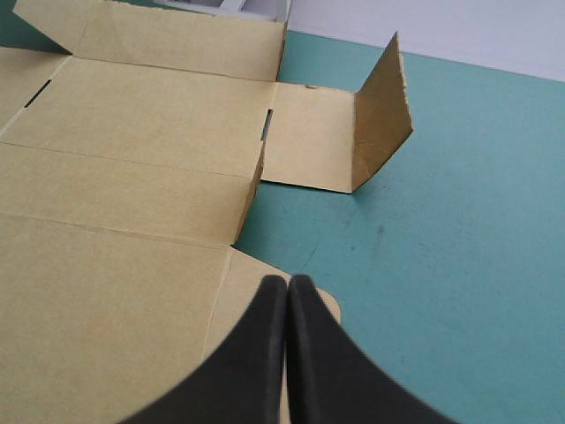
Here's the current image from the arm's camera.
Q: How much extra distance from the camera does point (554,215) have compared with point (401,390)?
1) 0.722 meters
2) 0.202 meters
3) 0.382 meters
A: 3
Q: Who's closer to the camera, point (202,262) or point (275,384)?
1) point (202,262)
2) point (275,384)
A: 2
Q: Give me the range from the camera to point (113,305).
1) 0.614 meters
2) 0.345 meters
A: 2
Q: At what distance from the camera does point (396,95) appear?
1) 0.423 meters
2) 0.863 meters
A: 1
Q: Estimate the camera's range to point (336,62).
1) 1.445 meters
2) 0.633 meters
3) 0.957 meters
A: 2
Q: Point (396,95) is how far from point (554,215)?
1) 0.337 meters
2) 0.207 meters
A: 2
